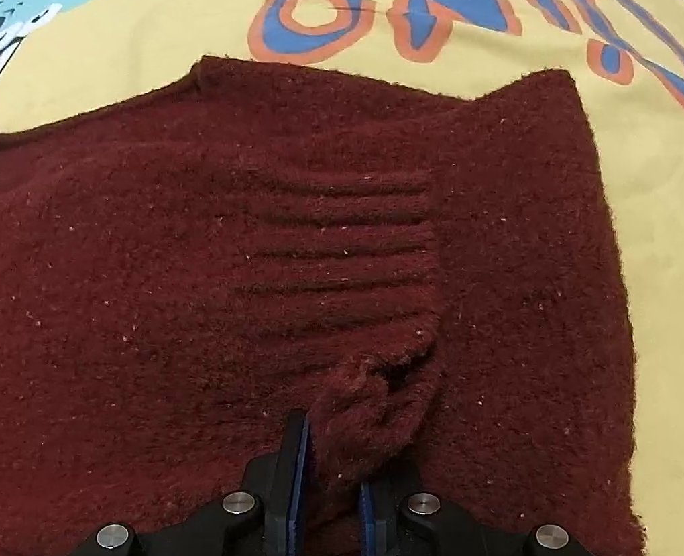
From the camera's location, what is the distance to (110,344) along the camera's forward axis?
0.371ft

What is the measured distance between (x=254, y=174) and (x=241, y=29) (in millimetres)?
153

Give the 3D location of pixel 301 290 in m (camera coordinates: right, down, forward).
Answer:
(-0.012, 0.004, 0.122)

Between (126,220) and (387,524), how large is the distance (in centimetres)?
12.6

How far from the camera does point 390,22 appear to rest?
0.706 ft

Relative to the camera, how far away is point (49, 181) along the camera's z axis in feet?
0.486

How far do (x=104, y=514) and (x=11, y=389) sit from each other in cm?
6.2

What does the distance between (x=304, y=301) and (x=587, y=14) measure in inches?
12.66

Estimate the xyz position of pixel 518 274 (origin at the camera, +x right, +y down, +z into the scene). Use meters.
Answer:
(0.053, -0.002, 0.118)

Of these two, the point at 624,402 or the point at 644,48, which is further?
the point at 644,48

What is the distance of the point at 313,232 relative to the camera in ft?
0.432

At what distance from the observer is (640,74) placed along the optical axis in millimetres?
185

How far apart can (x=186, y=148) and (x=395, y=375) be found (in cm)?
11.2

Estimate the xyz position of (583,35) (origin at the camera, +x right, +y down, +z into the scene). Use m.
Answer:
(0.163, -0.170, 0.211)

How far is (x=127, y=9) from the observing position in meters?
0.271

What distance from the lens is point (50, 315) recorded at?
0.393 feet

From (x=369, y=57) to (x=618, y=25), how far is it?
22.8 centimetres

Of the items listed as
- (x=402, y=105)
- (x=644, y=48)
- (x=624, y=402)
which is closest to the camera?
(x=624, y=402)

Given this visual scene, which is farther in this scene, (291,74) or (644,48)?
(644,48)

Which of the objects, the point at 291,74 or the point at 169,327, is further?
the point at 291,74

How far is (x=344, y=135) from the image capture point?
0.497 ft

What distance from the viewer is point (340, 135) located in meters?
0.151

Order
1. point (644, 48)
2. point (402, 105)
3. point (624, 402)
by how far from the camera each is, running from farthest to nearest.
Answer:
point (644, 48), point (402, 105), point (624, 402)
